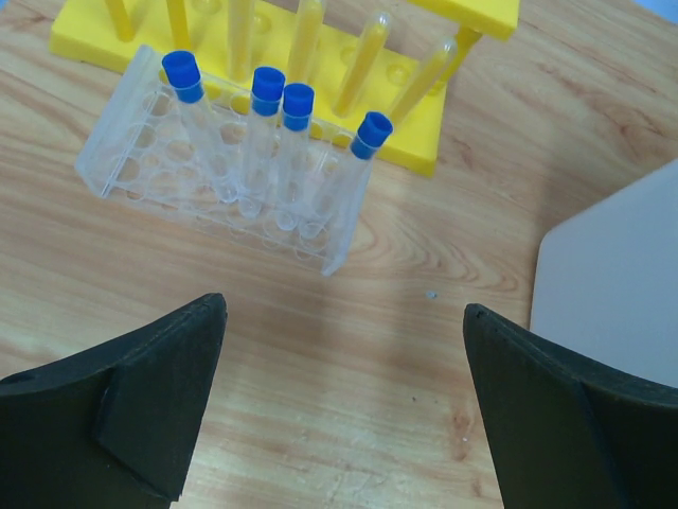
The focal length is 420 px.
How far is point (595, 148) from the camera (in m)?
0.325
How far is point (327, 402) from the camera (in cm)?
22.1
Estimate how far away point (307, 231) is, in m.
0.240
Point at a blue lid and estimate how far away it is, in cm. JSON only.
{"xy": [298, 94], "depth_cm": 16.7}
